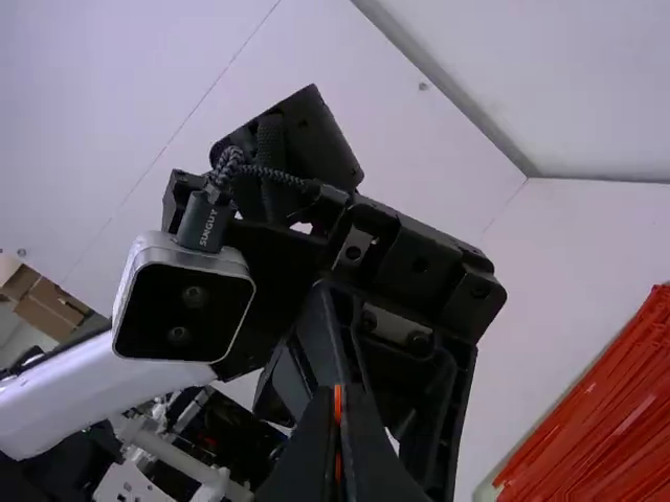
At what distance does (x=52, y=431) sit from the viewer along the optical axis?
0.929ft

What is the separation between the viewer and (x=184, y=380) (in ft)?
0.87

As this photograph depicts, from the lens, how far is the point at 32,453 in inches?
11.36

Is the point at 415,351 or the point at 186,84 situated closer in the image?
the point at 415,351

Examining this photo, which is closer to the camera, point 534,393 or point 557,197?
point 534,393

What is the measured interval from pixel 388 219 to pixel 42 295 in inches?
110.43

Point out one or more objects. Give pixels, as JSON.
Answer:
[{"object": "tie", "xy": [336, 403]}]

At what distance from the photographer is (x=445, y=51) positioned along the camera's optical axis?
75.4 centimetres

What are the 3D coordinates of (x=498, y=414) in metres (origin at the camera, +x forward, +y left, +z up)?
(0.545, -0.217, -0.213)

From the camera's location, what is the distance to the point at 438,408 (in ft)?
0.43

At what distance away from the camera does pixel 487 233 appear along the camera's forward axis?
873 millimetres

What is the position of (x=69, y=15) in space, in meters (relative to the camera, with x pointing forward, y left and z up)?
(0.687, 0.451, 0.407)

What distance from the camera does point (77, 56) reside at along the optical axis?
702 mm

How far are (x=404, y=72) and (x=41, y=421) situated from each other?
776 mm

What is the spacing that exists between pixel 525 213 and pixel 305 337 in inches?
30.17

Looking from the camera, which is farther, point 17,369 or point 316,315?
point 17,369

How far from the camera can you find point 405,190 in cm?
84.4

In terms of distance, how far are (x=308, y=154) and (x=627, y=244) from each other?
0.54m
